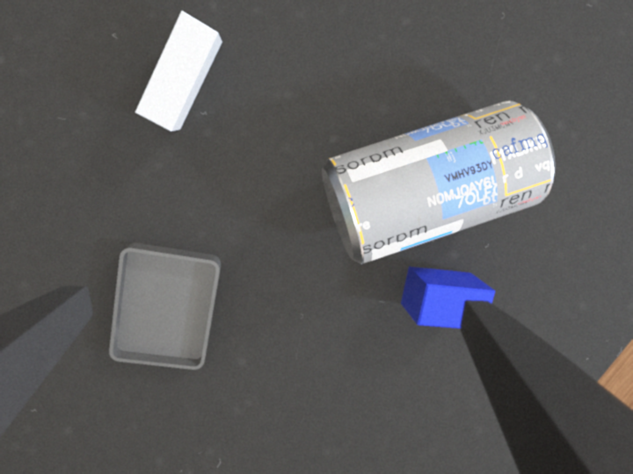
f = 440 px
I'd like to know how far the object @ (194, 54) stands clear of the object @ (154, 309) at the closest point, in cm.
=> 7.7 centimeters
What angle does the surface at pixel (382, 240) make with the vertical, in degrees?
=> 63 deg
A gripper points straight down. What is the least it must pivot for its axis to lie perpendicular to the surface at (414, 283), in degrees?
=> 90 deg
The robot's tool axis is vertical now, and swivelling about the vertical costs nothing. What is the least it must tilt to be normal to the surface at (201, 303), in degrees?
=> 0 deg
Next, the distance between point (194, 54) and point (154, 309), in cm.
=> 16.6 centimeters
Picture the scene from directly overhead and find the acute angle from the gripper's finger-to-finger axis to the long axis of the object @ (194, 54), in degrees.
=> 63 deg
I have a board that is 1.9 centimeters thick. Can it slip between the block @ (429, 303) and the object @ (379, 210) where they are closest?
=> yes
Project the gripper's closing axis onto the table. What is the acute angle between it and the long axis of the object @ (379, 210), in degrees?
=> 19 deg
